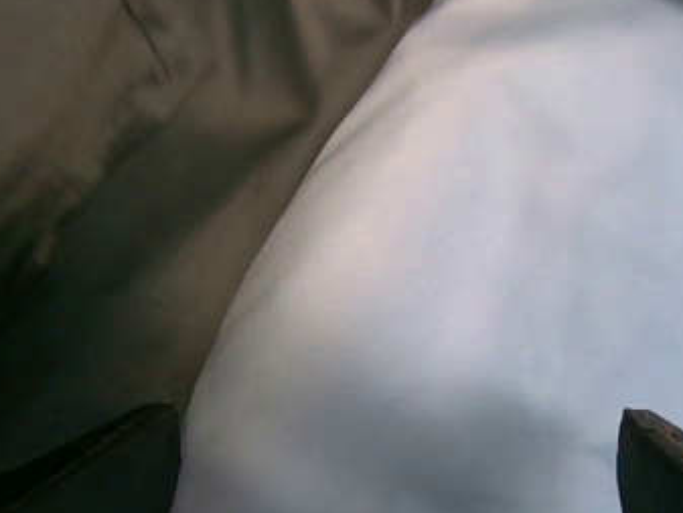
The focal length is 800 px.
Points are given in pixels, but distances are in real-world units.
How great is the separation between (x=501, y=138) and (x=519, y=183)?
1.4cm

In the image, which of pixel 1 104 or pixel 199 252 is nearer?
pixel 1 104

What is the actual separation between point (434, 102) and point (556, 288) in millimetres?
59

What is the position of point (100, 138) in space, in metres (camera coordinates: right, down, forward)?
(-0.063, -0.030, 0.221)

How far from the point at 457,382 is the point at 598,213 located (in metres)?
0.055

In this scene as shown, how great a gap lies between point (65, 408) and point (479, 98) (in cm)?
15.0

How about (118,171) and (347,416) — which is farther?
(118,171)

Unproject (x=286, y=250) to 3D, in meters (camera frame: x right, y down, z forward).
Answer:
(-0.013, -0.001, 0.201)

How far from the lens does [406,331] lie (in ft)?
0.630

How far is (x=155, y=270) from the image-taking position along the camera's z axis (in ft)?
0.824

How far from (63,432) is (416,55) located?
0.150 m

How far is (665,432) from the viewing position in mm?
119

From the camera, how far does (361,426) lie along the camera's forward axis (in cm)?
18.3

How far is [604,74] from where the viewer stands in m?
0.204

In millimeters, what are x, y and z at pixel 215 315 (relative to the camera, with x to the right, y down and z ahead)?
(-40, 19, 261)

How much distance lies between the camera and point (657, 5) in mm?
213

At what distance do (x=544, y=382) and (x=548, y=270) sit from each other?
0.089 ft

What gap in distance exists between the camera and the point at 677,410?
18.4 cm

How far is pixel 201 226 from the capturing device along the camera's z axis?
0.256 metres

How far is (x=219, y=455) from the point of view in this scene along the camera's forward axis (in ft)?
0.599

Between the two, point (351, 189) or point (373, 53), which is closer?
point (351, 189)
